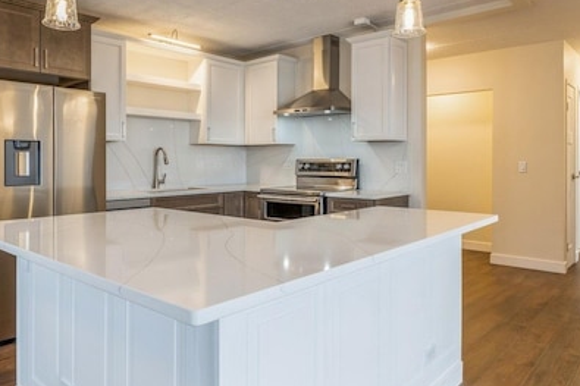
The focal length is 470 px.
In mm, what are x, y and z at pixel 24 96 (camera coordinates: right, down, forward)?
(-1743, -636, 2960)

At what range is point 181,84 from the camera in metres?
4.60

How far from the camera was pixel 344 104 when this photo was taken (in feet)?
14.5

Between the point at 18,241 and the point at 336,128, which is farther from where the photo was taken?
the point at 336,128

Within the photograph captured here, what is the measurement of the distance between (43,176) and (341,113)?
8.97ft

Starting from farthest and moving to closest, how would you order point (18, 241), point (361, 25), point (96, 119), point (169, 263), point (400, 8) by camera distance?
point (361, 25), point (96, 119), point (400, 8), point (18, 241), point (169, 263)

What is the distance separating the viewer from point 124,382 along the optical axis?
159 centimetres

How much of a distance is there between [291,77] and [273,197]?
143 centimetres

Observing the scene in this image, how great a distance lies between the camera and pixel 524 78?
5.01m

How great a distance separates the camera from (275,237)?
5.82 feet

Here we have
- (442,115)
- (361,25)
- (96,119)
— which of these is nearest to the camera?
(96,119)

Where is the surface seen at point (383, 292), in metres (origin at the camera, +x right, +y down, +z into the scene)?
(0.37, 0.39, 1.95)

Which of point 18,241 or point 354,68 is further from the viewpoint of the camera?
point 354,68

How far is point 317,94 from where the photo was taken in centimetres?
454

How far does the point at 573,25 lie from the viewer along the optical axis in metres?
4.21

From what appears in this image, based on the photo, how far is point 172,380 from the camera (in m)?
1.42

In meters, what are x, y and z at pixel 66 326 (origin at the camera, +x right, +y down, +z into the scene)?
(-0.87, 0.51, 1.84)

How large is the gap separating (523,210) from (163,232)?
4.40m

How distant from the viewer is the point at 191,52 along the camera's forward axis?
15.4 feet

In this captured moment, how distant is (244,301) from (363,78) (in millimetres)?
3533

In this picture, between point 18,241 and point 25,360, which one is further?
point 25,360

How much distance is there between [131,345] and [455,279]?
5.44 ft

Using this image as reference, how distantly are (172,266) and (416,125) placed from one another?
338 centimetres
